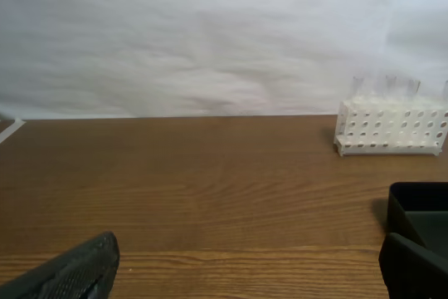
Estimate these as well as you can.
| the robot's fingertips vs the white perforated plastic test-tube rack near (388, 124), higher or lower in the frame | lower |
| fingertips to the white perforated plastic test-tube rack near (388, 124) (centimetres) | 43.8 |
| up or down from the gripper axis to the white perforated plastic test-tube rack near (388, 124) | down |
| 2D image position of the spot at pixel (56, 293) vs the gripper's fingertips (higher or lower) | lower |
